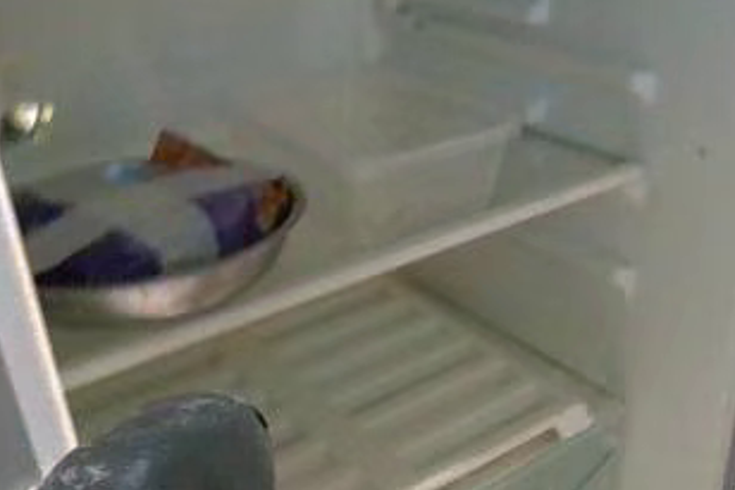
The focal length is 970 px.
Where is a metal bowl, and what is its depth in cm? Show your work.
Position in the image: (189, 292)
Edge pixels: (68, 319), (285, 236)
Apparent size = √((285 − 68)² + (319 − 236)²) = 232 px
Actual size ≈ 10.3 cm
Distance = focal length × actual size / apparent size = 970 × 10.3 / 232 = 43.1 cm
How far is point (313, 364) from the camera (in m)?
0.696
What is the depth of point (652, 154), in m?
0.598
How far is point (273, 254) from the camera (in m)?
0.462
